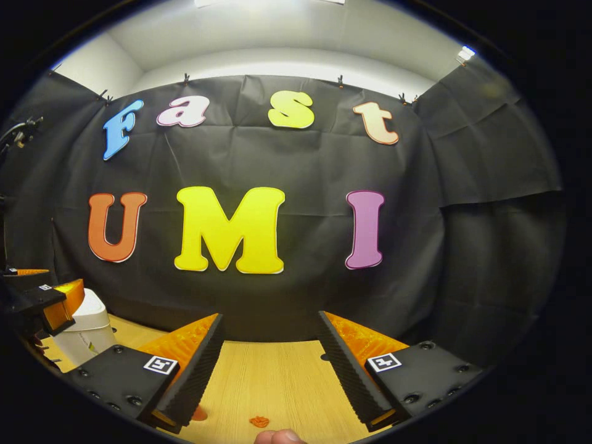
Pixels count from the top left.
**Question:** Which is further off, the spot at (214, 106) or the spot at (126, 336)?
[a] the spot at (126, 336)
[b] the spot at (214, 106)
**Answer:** b

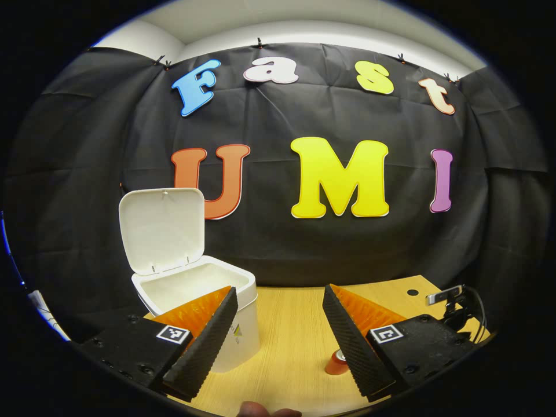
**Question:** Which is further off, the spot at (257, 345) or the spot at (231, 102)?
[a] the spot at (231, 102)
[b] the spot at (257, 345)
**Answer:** a

